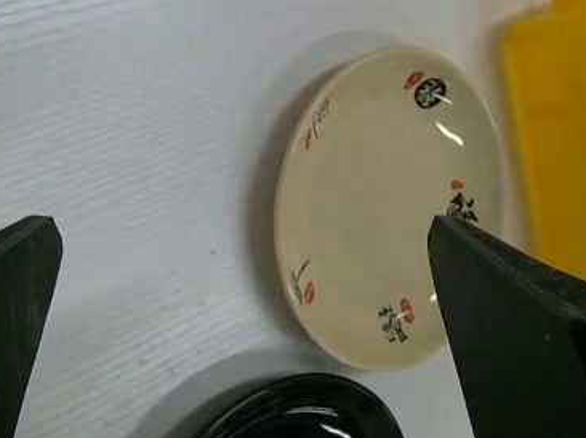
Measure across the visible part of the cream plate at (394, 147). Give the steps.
Real size ≈ 14.6 cm
Opposite edges: (317, 343), (452, 66)
Size in pixels = √((452 − 317)² + (343 − 66)²) = 308 px
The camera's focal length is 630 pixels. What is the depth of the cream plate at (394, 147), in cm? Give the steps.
Depth = focal length × real size / size in pixels = 630 × 14.6 / 308 = 29.9 cm
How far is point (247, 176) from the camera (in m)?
0.258
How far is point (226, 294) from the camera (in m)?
0.255
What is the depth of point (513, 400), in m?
0.102
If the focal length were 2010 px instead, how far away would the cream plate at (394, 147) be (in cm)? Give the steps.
Depth = focal length × real size / size in pixels = 2010 × 14.6 / 308 = 95.3 cm
